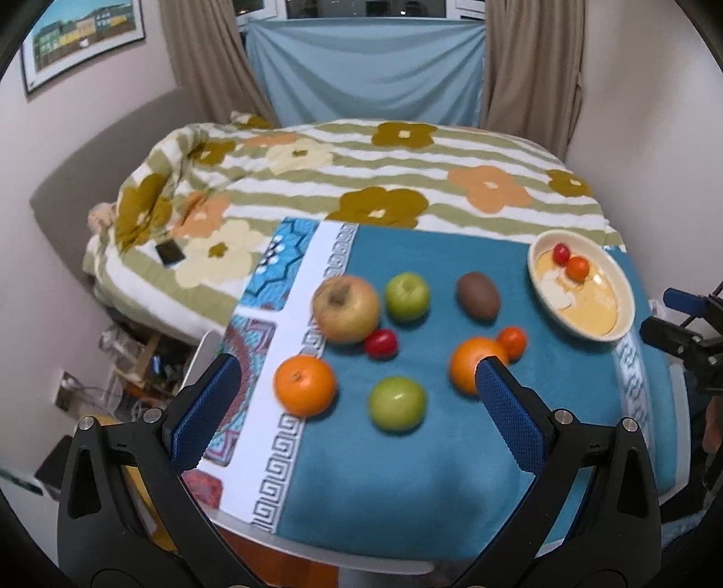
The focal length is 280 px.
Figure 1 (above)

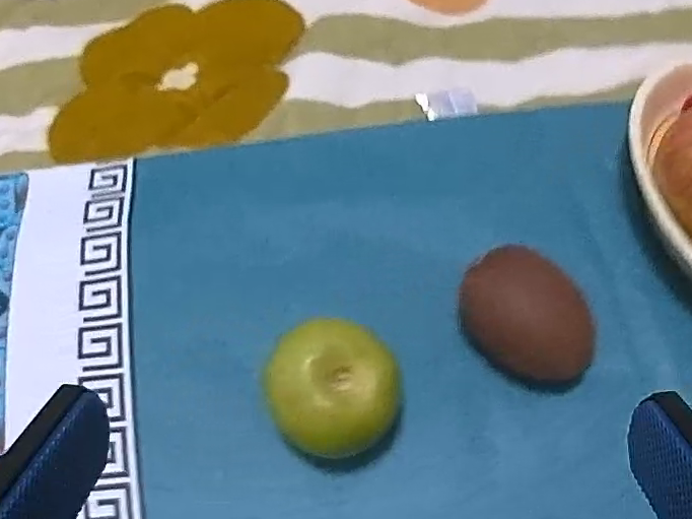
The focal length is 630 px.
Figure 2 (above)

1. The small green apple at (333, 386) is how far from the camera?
214 millimetres
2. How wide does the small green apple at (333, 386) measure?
49 millimetres
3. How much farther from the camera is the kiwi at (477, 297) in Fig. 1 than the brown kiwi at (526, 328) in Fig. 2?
54 millimetres
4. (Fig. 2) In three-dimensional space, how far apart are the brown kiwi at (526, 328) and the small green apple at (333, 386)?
82 millimetres
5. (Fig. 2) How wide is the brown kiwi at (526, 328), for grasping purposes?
67 millimetres
